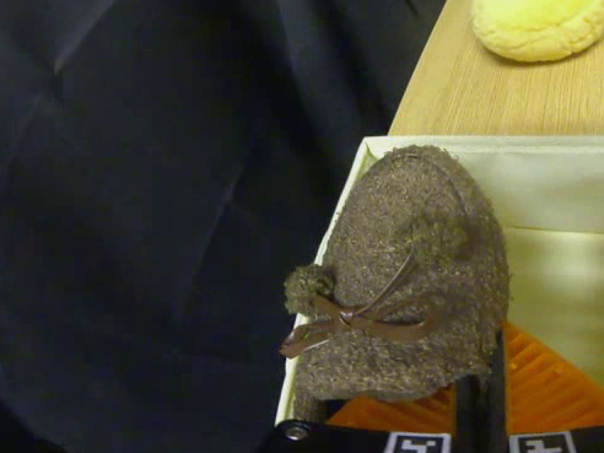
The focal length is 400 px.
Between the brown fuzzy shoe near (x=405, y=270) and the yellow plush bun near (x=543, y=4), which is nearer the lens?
brown fuzzy shoe
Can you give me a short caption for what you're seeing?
Fuzzy brown slipper above a pale box
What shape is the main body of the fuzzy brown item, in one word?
Oval
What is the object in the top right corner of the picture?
A yellow bun-like object
